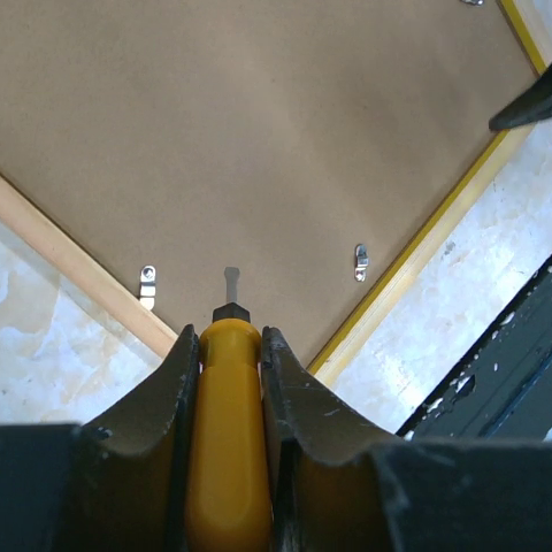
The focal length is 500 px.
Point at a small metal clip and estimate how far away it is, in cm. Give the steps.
Location: (146, 281)
Opposite edges: (147, 266), (147, 308)
Span in pixels = 308 - 266 = 42 px
True span ≈ 2.3 cm
Distance = focal length · true span / span in pixels = 500 · 2.3 / 42 = 27.4 cm
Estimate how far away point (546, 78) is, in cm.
26.1
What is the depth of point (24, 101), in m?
0.232
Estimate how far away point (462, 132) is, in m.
0.340
